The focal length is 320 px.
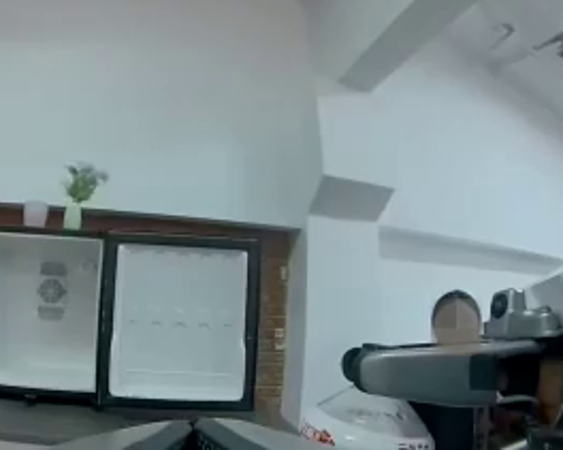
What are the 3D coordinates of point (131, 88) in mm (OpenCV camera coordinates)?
(-692, -680, 1385)

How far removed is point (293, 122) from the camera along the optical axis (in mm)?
1704

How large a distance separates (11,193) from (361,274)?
170.0 cm

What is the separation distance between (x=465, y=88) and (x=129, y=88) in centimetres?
242.1

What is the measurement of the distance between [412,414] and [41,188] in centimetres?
149.0

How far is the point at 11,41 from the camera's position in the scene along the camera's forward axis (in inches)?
46.22

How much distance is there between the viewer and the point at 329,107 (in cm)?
155.3

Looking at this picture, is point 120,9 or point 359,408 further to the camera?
point 120,9

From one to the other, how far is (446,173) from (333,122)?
0.98m

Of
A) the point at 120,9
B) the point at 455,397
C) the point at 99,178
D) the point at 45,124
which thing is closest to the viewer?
the point at 455,397

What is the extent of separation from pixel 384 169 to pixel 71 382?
5.212ft

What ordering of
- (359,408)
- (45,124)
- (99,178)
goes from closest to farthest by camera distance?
1. (359,408)
2. (99,178)
3. (45,124)

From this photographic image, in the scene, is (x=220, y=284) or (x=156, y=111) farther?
(x=156, y=111)

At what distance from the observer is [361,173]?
1.54 m

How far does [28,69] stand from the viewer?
1.19m

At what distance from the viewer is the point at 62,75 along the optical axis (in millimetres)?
1258

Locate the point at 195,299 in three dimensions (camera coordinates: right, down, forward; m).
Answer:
(-0.217, 0.193, 0.789)

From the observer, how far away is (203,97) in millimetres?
1526

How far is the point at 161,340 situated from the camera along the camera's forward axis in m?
0.74

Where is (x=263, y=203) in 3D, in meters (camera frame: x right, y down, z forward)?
(-0.083, -0.102, 1.540)

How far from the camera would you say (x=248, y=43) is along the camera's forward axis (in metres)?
1.71

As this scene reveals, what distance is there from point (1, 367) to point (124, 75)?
139.2cm

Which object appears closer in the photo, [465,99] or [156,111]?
[156,111]
